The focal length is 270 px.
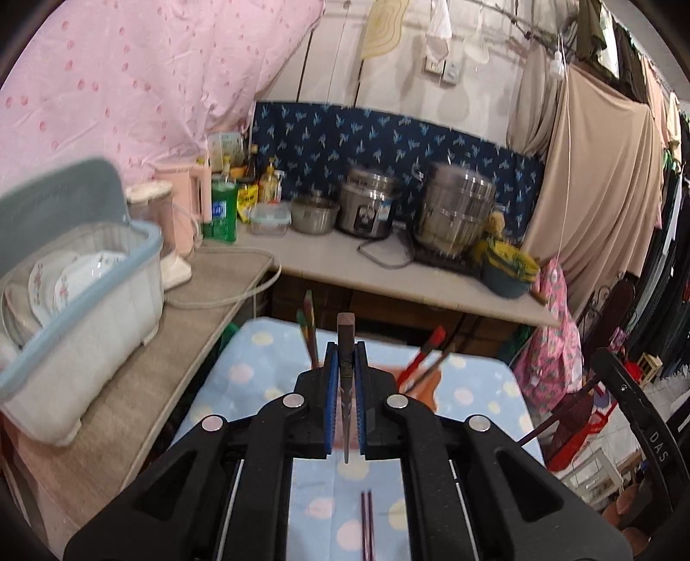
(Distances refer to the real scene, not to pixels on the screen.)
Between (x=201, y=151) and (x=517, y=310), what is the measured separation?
1299mm

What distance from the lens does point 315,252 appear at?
0.856 meters

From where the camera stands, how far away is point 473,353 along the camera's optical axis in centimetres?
100.0

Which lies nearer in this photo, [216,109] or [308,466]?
[308,466]

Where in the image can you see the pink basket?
(425, 384)

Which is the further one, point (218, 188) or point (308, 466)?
point (218, 188)

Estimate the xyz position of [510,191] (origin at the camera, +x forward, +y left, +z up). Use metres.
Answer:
(1.041, -0.784, 0.422)

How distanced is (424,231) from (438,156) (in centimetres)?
41.9

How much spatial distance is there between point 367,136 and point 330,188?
30.8 centimetres

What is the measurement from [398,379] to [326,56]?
1376mm

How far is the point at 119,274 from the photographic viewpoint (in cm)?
24.8

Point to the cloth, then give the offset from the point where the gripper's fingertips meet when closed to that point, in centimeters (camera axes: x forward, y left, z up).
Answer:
(242, 380), offset (30.4, 19.0, -14.9)

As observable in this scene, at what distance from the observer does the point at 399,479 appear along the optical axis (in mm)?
320

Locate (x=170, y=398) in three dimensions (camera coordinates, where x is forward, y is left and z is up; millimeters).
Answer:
(303, 262, -176)

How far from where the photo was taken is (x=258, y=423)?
63 mm

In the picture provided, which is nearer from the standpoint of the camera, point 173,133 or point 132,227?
point 132,227

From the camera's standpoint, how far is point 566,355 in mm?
805

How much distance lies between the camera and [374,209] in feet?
3.111

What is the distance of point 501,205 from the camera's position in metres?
1.081
